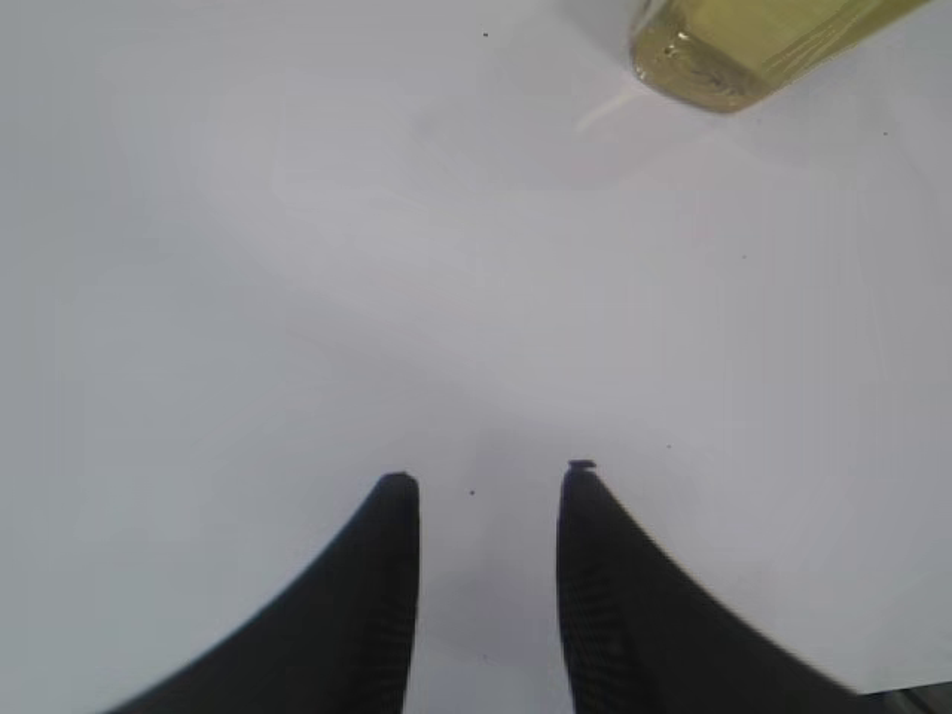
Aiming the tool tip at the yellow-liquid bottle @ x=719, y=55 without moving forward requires 3.4 inches right and 2.8 inches up.
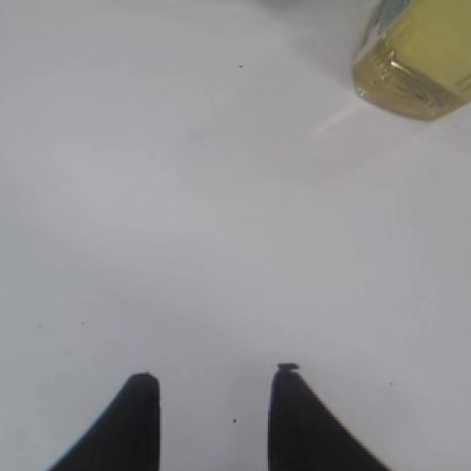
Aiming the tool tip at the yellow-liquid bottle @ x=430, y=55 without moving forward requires 3.8 inches right and 2.6 inches up.
